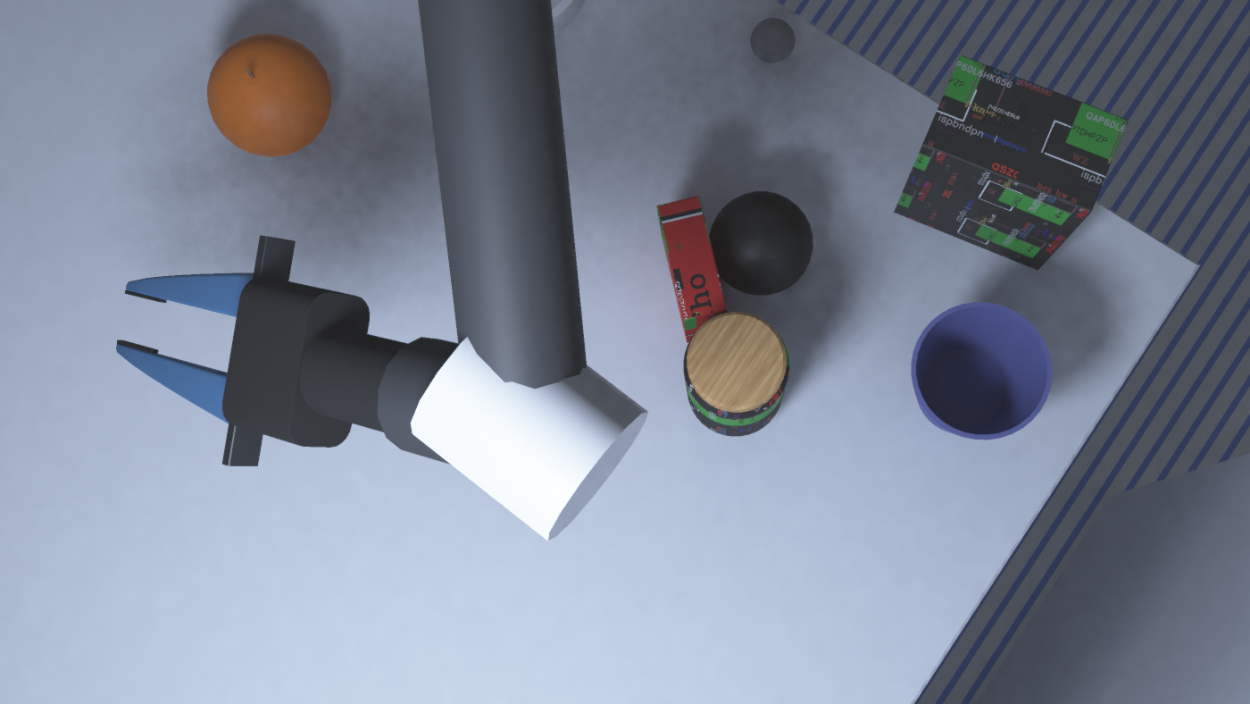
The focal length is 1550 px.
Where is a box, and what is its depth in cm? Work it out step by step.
Position in the image: (1010, 163)
Edges: (927, 132), (1095, 200)
Size in pixels = √((1095 - 927)² + (200 - 132)²) = 181 px
True size ≈ 10.0 cm
Depth = focal length · true size / size in pixels = 1550 · 10.0 / 181 = 85.6 cm
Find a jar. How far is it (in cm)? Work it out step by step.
Position in the image: (736, 373)
Edges: (684, 374), (787, 374)
Size in pixels = 787 - 684 = 103 px
True size ≈ 5.9 cm
Depth = focal length · true size / size in pixels = 1550 · 5.9 / 103 = 88.8 cm
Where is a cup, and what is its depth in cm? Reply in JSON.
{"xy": [980, 371], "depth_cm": 100.1}
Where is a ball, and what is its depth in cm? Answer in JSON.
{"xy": [772, 40], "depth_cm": 102.0}
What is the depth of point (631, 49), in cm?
105.6
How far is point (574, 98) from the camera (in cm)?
105.2
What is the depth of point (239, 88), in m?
0.991
